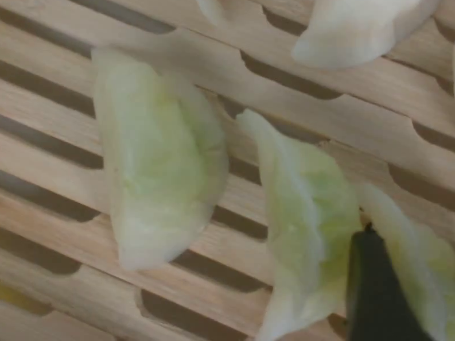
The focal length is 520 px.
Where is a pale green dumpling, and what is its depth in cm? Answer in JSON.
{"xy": [166, 162], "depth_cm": 12.0}
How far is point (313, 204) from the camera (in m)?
0.118
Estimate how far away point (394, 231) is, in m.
0.121
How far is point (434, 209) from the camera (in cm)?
13.7
